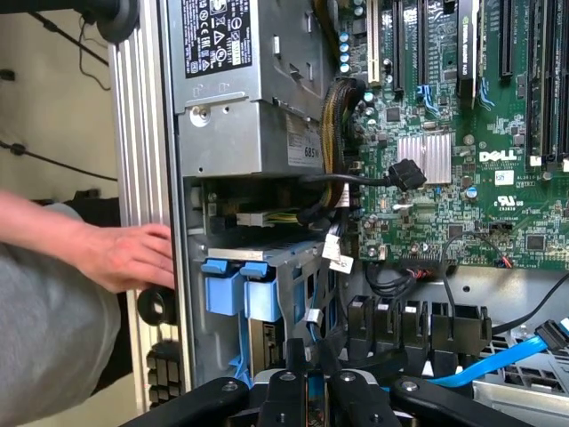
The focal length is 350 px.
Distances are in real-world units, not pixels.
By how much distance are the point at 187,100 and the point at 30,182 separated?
2294mm

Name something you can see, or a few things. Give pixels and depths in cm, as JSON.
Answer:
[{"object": "grey sleeve", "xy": [53, 348], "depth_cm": 47.0}, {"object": "grey power supply", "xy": [241, 107], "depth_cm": 21.9}]

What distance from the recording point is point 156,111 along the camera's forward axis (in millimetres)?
472

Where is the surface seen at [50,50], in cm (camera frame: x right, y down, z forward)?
(-125.0, -89.6, 185.1)

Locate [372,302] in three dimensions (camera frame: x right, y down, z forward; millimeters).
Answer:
(74, 70, 289)

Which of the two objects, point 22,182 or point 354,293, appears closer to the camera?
point 354,293

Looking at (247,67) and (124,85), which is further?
(124,85)

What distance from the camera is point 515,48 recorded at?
10.89 inches

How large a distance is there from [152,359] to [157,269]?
13.8 centimetres

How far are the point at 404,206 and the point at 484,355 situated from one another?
0.449 feet

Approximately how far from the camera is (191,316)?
25.9cm

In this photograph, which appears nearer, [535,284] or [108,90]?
[535,284]

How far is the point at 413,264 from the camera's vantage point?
0.32 m

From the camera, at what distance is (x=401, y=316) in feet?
0.87

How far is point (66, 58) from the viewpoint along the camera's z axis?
180.1 centimetres

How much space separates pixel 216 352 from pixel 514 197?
11.04 inches

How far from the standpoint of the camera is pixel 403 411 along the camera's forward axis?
0.10 meters

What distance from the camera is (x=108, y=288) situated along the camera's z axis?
17.29 inches
